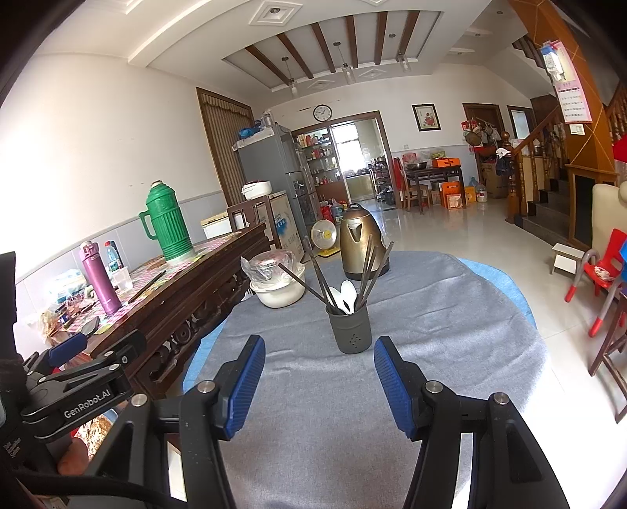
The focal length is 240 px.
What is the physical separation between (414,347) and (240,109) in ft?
13.176

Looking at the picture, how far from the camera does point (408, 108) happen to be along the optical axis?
3.497 meters

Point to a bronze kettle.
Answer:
(360, 246)

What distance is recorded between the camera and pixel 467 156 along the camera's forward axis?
3636mm

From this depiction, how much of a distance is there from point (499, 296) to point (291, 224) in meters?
2.489

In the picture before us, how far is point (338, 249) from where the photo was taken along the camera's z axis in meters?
2.953

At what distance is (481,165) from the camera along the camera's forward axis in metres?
3.599

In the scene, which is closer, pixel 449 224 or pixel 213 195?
pixel 213 195

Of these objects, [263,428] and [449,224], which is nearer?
[263,428]

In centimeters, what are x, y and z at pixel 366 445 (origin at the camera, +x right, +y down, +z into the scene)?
(6.8, 23.9, 27.3)

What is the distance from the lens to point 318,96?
367.2 centimetres

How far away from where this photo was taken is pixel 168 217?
727 mm

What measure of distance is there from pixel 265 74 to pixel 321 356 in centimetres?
378.3

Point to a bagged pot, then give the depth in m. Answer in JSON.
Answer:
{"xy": [276, 280], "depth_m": 0.673}

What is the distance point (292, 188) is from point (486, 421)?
122.13 inches

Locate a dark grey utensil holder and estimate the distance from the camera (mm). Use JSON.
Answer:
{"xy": [349, 331], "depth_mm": 437}

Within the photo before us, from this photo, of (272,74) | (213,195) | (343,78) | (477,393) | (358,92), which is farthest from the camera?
(358,92)

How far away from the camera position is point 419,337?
0.445 metres

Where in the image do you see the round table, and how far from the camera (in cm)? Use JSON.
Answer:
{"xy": [431, 320], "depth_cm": 47.9}

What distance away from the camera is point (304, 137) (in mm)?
4204

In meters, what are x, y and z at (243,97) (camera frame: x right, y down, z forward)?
(-1.207, -2.918, 2.993)

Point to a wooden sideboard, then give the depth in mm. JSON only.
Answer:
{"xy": [176, 297], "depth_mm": 584}
